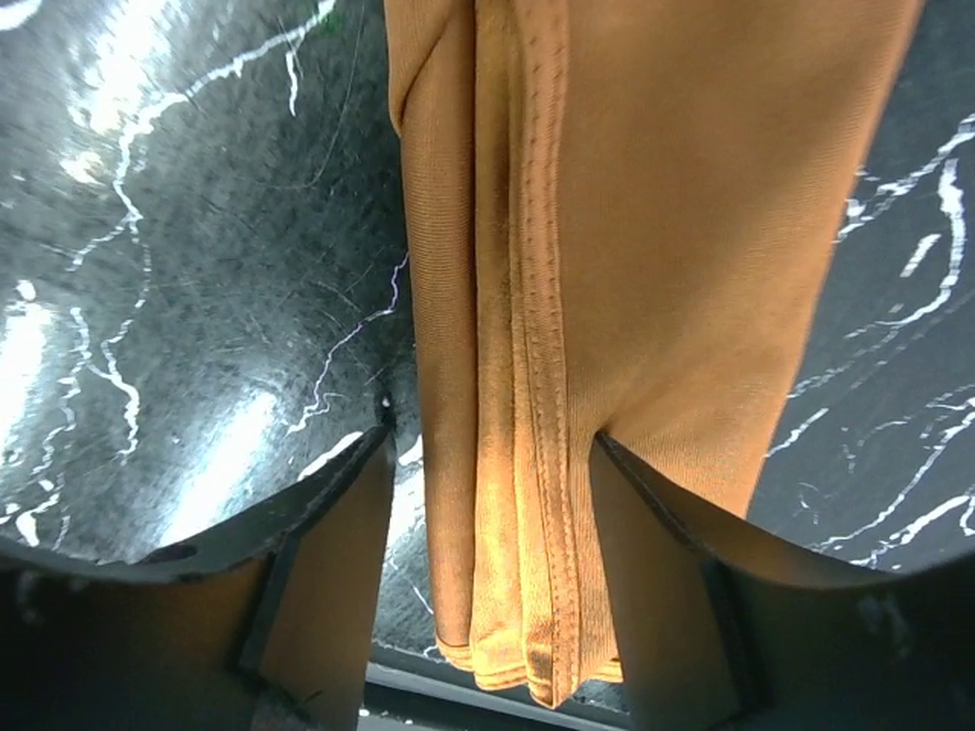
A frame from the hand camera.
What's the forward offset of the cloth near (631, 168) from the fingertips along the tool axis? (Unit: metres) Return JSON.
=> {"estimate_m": 0.021}
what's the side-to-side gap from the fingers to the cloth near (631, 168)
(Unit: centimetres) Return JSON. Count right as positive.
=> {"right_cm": 2.8}
